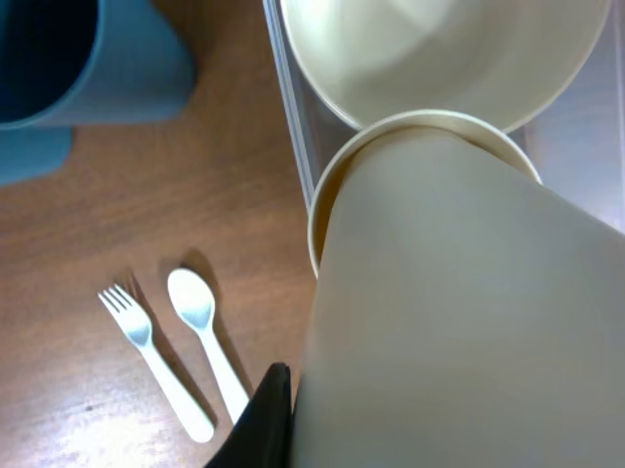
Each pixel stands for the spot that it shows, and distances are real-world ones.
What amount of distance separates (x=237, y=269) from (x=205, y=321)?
51mm

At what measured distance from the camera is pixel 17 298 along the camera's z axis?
34.8 cm

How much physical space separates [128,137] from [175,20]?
3.66 inches

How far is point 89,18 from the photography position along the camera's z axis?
24.8cm

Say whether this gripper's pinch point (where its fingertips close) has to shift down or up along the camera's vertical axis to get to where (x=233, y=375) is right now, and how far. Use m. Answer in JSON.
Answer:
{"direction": "down", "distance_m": 0.086}

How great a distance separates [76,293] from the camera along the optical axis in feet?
1.138

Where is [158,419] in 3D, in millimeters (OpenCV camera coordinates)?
(-137, 165, 371)

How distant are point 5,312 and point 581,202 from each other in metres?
0.479

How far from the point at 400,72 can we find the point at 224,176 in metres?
0.150

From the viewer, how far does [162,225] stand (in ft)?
1.098

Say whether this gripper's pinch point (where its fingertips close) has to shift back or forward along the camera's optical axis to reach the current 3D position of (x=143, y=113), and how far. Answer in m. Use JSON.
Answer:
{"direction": "forward", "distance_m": 0.156}

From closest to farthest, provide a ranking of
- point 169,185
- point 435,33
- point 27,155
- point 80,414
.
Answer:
point 27,155 → point 435,33 → point 169,185 → point 80,414

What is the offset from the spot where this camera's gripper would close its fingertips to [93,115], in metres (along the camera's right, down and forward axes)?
(-0.098, -0.089, 0.096)

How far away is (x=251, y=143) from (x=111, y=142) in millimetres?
109

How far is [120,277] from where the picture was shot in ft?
1.128

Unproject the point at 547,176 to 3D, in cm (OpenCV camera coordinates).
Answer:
(18.1, -4.5, 32.7)

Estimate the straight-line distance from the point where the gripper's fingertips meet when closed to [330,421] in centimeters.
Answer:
3.1

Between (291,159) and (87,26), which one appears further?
(291,159)

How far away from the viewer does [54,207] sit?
332 millimetres

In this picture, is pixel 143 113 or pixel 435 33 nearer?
pixel 143 113

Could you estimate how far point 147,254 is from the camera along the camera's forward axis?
0.340 meters

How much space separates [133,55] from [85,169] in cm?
17.2

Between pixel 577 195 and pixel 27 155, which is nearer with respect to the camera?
pixel 27 155

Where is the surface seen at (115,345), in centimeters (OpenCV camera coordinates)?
(-16.9, 9.5, 35.6)

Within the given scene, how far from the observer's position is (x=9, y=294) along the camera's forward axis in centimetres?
34.7

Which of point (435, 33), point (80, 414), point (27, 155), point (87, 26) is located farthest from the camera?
point (80, 414)

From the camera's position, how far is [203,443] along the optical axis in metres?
0.376
